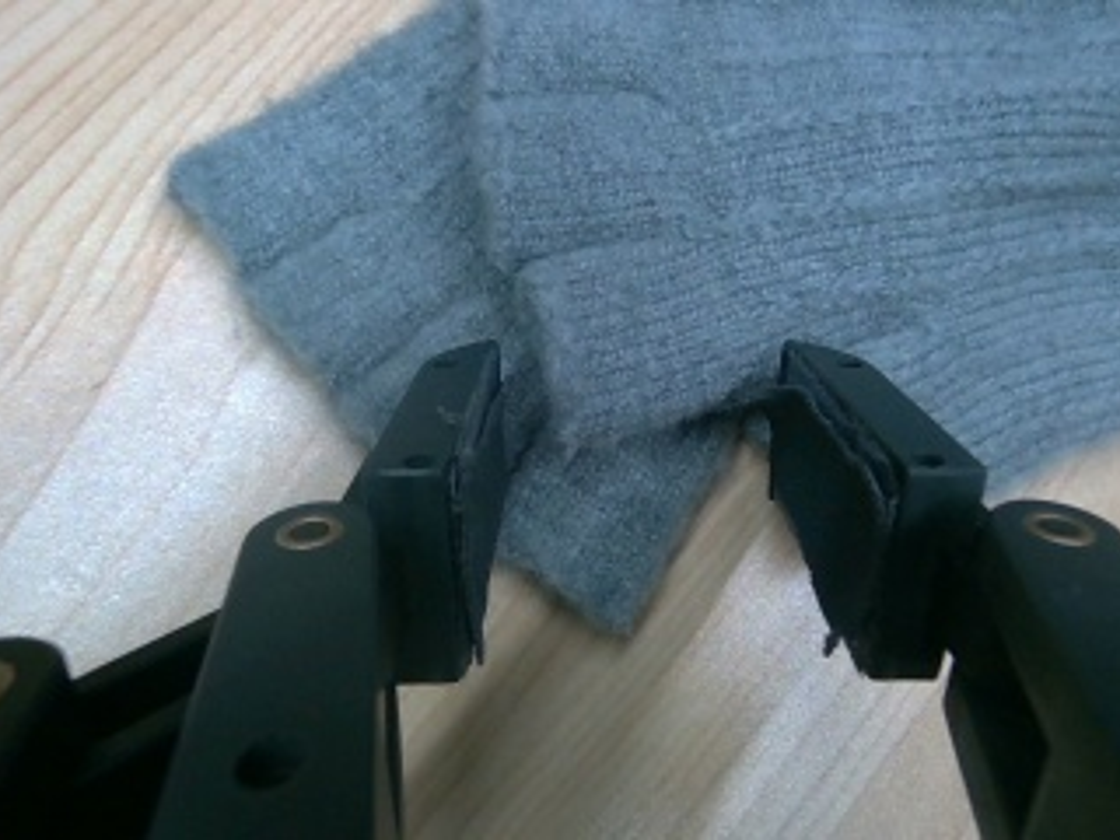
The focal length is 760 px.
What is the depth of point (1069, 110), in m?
0.12
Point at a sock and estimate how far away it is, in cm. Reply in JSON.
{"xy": [330, 197], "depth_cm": 11.6}
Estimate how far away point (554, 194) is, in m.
0.10
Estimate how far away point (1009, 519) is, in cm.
7.0
